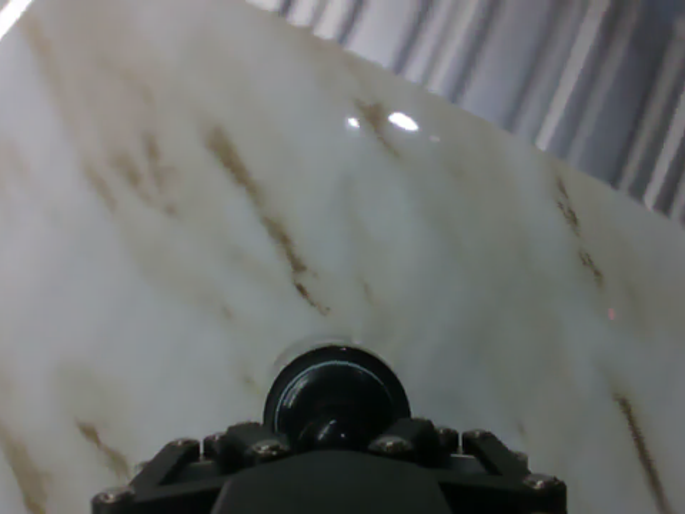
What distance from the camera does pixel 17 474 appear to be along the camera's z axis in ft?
1.183

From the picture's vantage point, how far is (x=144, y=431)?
371mm

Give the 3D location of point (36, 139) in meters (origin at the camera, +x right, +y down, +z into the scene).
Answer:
(-0.179, -0.069, 0.379)

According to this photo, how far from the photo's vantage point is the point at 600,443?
15.92 inches

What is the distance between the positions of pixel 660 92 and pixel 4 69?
415 mm

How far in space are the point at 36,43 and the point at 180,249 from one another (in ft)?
0.489

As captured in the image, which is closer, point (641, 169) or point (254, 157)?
point (254, 157)

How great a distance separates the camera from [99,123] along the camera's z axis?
384 mm

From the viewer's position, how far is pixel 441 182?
406mm

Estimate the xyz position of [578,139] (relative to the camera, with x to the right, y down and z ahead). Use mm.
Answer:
(155, -77, 423)

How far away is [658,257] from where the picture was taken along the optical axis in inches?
16.52

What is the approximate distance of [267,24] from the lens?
0.402m

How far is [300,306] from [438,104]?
155 mm

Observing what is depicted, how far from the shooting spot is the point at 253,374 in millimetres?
382

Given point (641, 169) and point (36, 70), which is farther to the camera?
point (641, 169)

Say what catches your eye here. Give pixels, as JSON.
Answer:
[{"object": "round black lid", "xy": [337, 397]}]

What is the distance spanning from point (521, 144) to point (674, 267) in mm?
127
